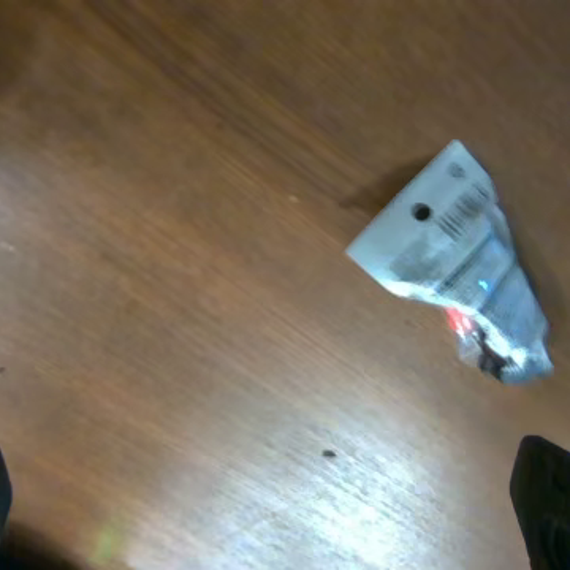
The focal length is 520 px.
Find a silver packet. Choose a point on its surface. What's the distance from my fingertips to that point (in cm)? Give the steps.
Where the fingertips would meet: at (260, 467), depth ≈ 9.5 cm
Silver packet: at (456, 263), depth ≈ 24.8 cm
Ahead = object depth − fingertip depth = 24.8 − 9.5 = 15.3 cm
Right of the fingertips ≈ 9.3 cm
Down from the fingertips ≈ -4.4 cm
Distance = √(ahead² + right² + down²) = √(15.3² + 9.3² + (-4.4)²) = 18.4 cm
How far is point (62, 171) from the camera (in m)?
0.264
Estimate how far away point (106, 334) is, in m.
0.296
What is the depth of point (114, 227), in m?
0.274
